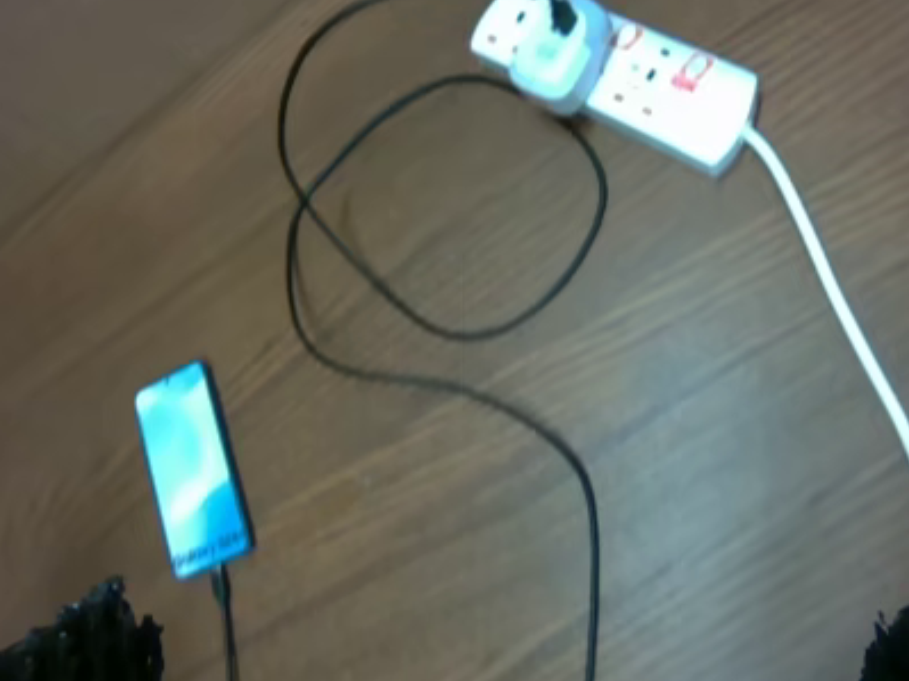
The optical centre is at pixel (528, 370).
Report the vector from the camera to the socket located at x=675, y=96 as three numbers in inches, with axes x right, y down, z forward.
(3.7, -6.9, 18.6)
What are the camera-frame x, y, z coordinates of the phone, in inches? The axes are x right, y down, z forward.
(-11.0, 1.1, 23.1)
